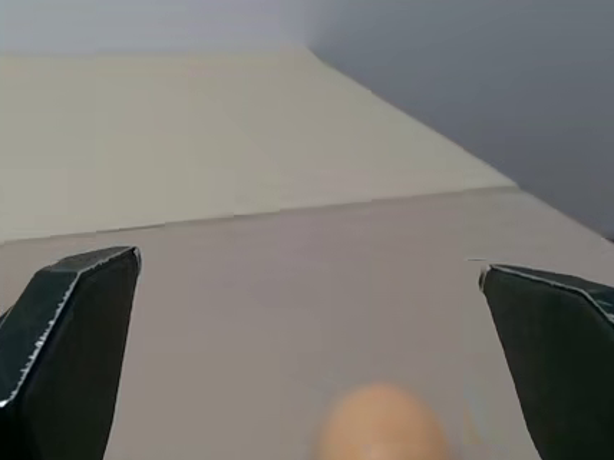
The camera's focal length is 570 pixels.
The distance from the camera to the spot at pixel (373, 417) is 17.1 centimetres.
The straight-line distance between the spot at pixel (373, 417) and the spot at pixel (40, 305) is 12.6 centimetres.
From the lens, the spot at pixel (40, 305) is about 6.6 centimetres away.
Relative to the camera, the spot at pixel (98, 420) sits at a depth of 7.4 centimetres.
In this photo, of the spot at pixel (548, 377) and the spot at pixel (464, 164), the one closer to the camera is the spot at pixel (548, 377).
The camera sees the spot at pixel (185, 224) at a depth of 32.9 centimetres.
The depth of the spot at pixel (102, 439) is 7.6 centimetres.
